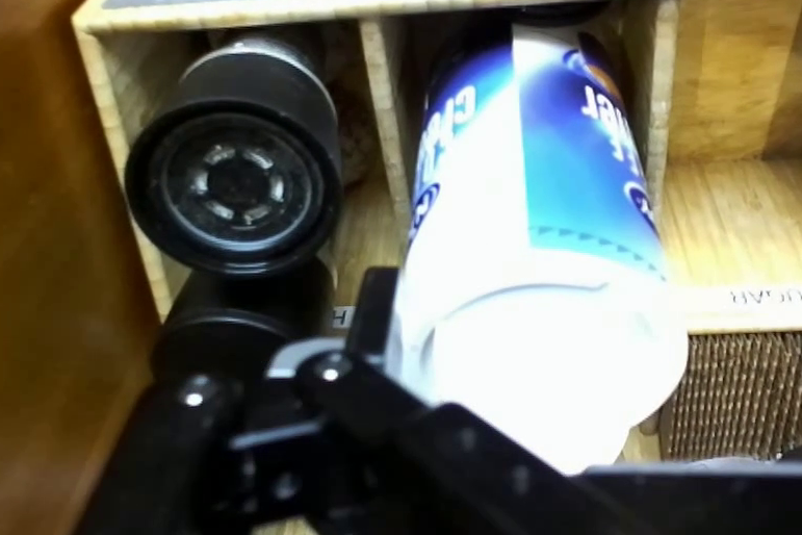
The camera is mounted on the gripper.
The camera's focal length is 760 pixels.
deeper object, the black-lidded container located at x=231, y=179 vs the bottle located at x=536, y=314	The black-lidded container
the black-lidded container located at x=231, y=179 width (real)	6 cm
